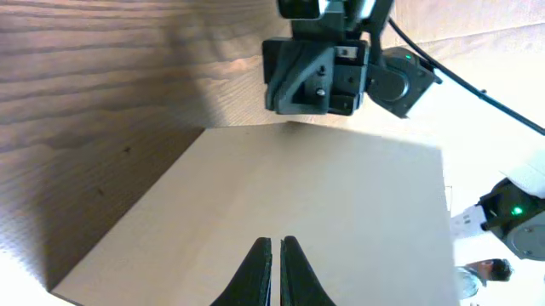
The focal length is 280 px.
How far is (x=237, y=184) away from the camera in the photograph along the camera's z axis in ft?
0.671

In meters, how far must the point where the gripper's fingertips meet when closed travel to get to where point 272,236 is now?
0.061

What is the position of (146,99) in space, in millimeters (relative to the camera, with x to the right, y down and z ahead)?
(-114, -48, 244)

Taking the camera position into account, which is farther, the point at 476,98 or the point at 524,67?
the point at 524,67

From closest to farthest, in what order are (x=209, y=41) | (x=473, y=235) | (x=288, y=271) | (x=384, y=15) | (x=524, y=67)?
(x=288, y=271) → (x=384, y=15) → (x=209, y=41) → (x=473, y=235) → (x=524, y=67)

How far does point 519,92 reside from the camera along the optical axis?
0.712m

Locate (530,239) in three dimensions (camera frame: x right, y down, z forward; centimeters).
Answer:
(29.2, 9.8, 31.2)

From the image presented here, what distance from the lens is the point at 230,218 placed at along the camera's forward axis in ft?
0.576

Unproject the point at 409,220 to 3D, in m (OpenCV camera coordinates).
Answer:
(0.072, 0.036, 0.146)

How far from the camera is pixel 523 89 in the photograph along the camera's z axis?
70.8 cm

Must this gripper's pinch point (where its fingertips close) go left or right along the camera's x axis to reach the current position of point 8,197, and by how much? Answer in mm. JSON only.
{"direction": "left", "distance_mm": 152}

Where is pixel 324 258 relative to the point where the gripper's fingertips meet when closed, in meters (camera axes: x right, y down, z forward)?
(0.026, 0.018, 0.041)

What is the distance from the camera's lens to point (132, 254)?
0.174m

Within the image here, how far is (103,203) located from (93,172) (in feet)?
0.084

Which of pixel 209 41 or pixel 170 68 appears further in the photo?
pixel 209 41

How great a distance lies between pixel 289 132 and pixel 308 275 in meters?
0.192

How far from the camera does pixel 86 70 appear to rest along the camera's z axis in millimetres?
197

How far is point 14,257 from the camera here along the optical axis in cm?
16.0

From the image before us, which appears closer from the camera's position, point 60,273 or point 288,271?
point 288,271

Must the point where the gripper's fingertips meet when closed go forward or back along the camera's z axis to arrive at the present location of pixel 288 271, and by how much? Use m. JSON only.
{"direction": "back", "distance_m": 0.026}

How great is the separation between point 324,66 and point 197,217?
0.524 feet

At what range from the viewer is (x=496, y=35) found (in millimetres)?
693

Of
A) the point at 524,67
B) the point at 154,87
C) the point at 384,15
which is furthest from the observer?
the point at 524,67

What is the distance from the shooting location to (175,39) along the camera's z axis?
0.904ft

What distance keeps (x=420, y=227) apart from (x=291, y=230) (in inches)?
2.64

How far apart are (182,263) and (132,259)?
0.039 metres

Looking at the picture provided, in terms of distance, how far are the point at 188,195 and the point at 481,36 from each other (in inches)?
33.05
